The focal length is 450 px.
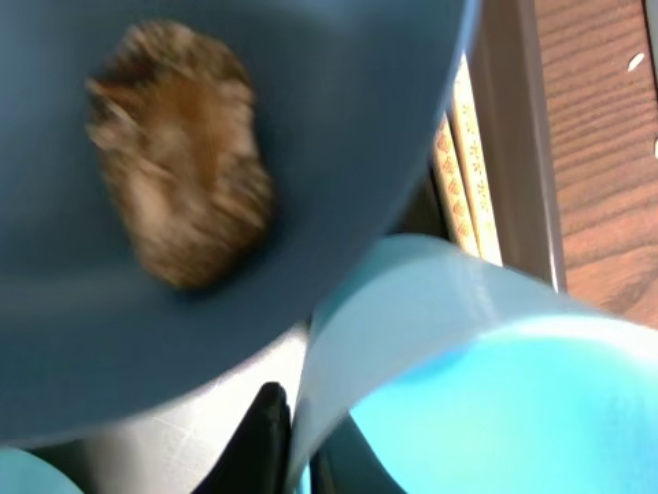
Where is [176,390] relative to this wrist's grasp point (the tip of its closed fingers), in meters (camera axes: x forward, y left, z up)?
(0.005, 0.027, 0.001)

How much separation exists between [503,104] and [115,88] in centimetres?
11.9

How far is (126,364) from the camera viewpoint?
106 mm

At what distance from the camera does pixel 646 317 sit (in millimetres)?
187

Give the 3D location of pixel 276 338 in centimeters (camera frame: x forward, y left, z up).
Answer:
(10.3, 1.3, -2.1)

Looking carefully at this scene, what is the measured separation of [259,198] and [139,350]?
5.0 centimetres

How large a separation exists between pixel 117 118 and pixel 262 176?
0.04 meters

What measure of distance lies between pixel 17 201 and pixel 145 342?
5.7cm

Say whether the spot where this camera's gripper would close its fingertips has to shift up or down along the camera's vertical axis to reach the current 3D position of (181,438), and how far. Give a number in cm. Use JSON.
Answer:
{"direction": "down", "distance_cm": 3.1}

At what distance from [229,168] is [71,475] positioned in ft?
0.38

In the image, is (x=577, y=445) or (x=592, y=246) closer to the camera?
(x=577, y=445)

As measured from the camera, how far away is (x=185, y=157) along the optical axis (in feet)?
0.35

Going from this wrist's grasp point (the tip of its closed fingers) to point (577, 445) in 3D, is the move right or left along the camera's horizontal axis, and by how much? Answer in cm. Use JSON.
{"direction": "right", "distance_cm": 6.8}

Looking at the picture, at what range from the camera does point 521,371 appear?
0.392 feet

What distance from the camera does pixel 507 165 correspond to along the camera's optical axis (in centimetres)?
15.4

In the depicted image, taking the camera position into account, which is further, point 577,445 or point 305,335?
point 305,335

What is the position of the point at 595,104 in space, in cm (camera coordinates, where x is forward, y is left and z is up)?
(16.3, -9.4, 5.0)

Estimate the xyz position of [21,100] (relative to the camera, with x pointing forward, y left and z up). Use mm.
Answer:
(117, 86, 41)

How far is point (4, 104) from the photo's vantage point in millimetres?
116

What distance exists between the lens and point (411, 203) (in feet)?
0.49

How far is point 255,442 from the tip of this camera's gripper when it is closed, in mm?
29

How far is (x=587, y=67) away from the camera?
0.524ft

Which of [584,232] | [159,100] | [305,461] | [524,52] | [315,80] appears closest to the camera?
[305,461]

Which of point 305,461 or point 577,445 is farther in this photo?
point 577,445

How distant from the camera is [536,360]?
0.381 feet

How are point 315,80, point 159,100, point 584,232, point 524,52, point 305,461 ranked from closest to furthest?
1. point 305,461
2. point 159,100
3. point 315,80
4. point 524,52
5. point 584,232

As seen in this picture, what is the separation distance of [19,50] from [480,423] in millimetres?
162
